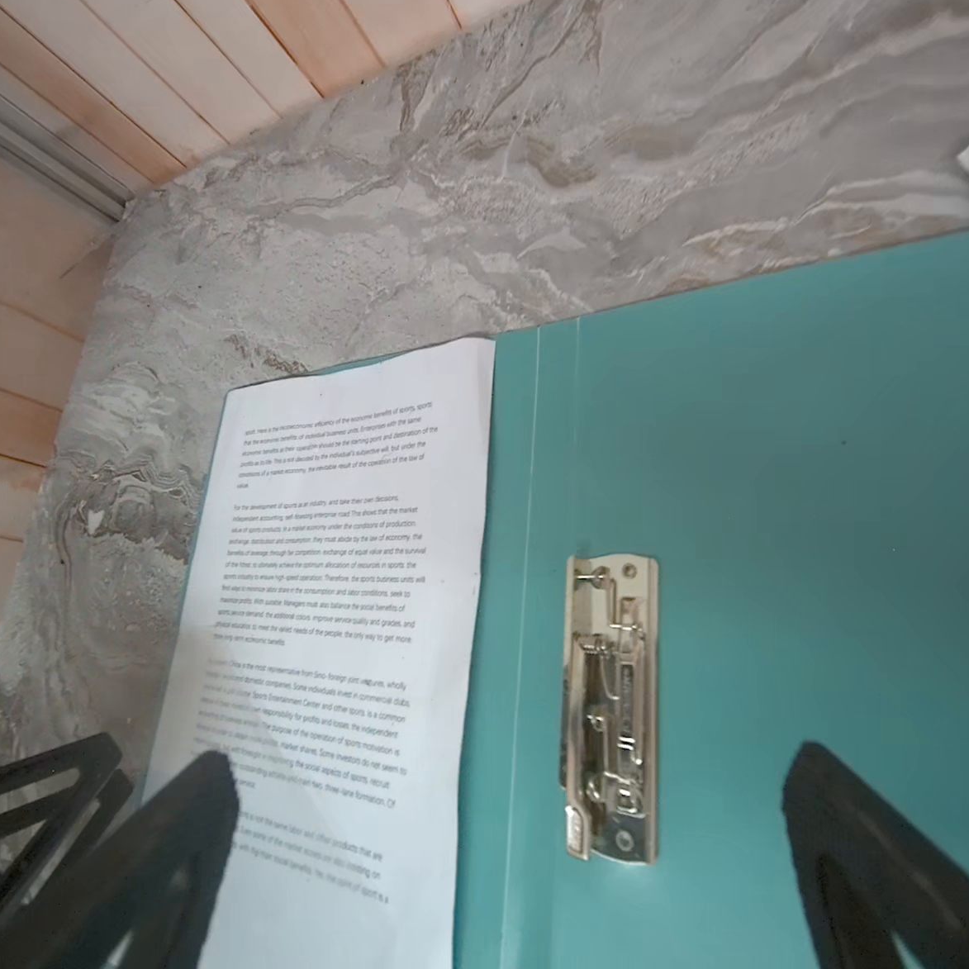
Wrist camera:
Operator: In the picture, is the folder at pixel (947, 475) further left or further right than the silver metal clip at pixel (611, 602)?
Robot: Right.
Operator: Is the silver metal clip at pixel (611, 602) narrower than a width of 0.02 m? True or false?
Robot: False.
